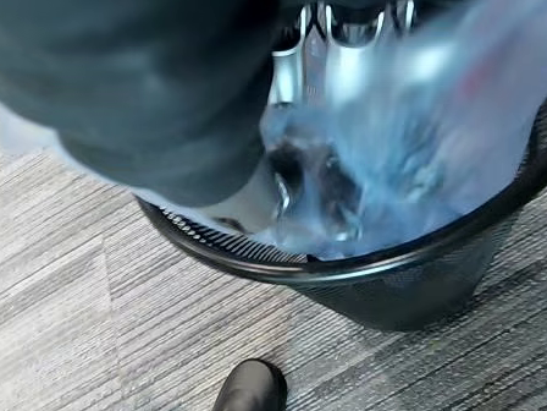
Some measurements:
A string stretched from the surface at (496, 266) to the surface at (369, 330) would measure 0.141 m.
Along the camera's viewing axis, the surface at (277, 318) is 0.428 m out.
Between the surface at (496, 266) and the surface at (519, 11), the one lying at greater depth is the surface at (496, 266).
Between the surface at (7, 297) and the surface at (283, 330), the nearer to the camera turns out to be the surface at (283, 330).
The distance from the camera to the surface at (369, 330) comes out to 0.399 m.
